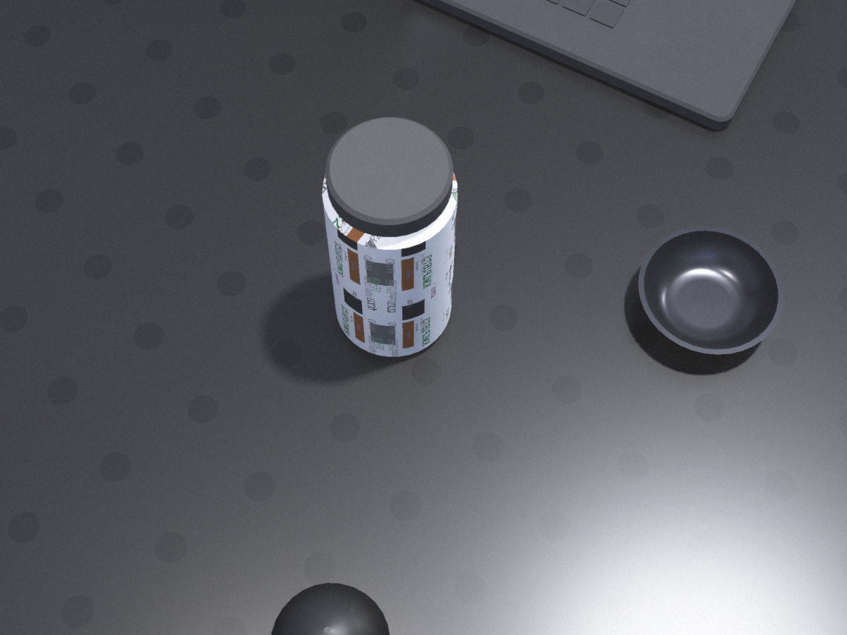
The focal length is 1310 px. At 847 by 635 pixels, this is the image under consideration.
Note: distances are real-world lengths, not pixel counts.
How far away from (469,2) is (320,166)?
0.476 ft

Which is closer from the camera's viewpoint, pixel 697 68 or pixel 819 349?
pixel 819 349

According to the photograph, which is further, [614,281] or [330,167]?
[614,281]

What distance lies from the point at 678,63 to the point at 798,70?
7.8 centimetres

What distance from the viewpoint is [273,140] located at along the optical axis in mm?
780

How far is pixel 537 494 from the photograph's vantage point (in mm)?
682

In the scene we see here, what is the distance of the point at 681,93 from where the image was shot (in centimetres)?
78.2

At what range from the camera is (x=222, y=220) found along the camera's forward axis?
75.5 cm

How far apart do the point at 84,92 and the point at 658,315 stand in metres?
0.370

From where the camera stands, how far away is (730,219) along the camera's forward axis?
75.7 centimetres

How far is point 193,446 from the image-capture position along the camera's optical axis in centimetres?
69.3

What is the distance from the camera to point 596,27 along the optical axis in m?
0.804

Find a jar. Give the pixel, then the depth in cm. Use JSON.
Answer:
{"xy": [391, 234], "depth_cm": 59.7}

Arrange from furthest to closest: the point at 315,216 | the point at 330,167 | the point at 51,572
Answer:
the point at 315,216 > the point at 51,572 > the point at 330,167

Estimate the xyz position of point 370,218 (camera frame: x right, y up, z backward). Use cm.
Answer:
(-2.4, 4.5, -58.9)

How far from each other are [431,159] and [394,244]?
0.141 feet

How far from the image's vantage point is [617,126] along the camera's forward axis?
2.577 feet

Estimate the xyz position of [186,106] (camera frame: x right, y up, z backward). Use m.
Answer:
(-0.143, 0.128, -0.790)
